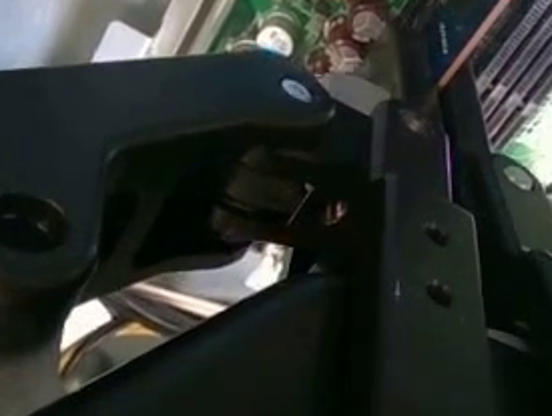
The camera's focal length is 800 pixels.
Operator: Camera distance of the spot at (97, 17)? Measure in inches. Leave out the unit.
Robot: 7.4
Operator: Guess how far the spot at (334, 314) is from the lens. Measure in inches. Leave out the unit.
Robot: 3.4
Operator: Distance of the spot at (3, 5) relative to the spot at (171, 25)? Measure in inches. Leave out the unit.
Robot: 1.6
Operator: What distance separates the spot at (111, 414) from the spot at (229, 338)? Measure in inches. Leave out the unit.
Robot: 0.6
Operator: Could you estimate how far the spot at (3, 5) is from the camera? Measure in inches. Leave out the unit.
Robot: 7.4
